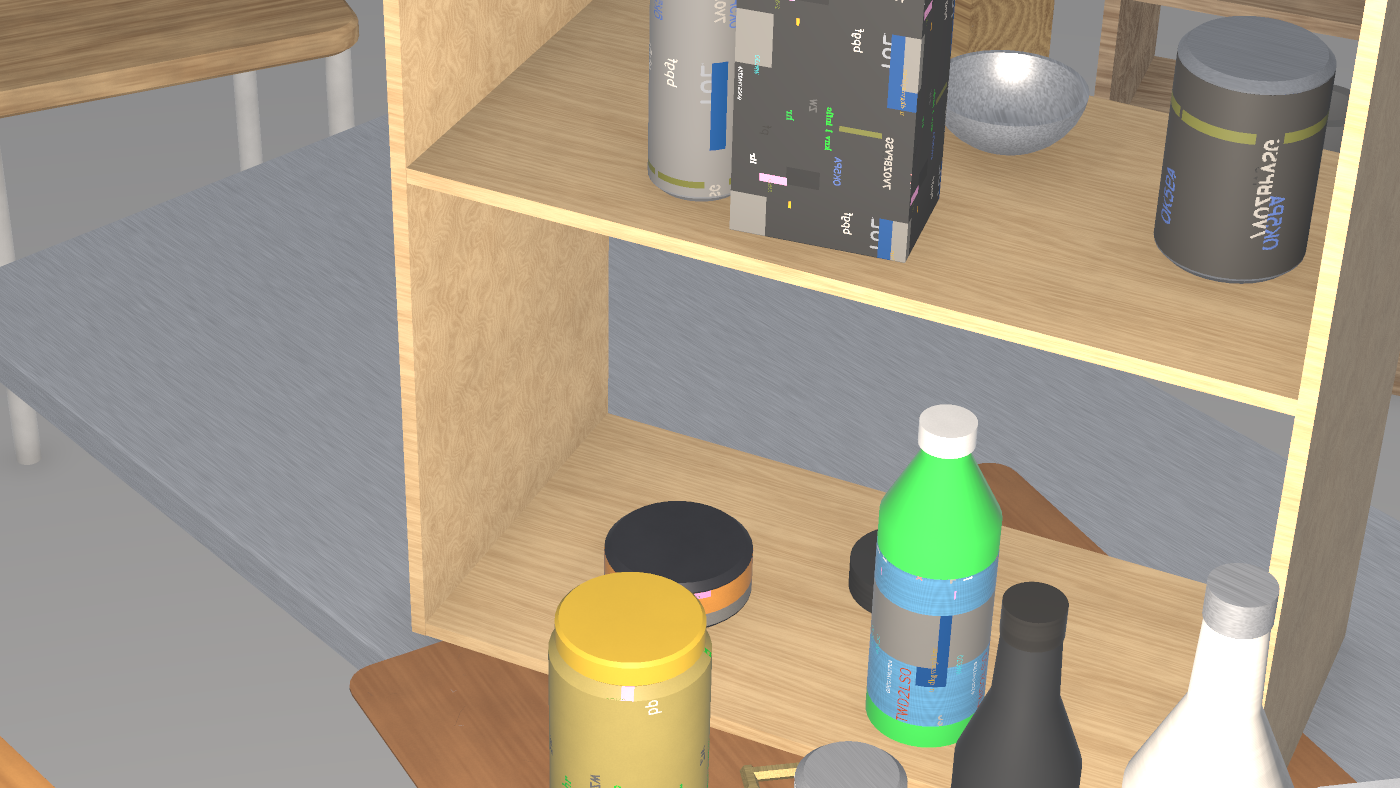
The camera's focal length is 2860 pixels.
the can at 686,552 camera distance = 1.62 m.
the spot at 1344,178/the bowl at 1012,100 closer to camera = The spot at 1344,178.
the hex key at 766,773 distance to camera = 1.53 m.
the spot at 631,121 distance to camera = 1.50 m.
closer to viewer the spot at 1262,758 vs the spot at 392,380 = The spot at 1262,758.
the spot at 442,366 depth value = 1.55 m.
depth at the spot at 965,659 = 1.51 m.
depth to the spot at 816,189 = 1.38 m.
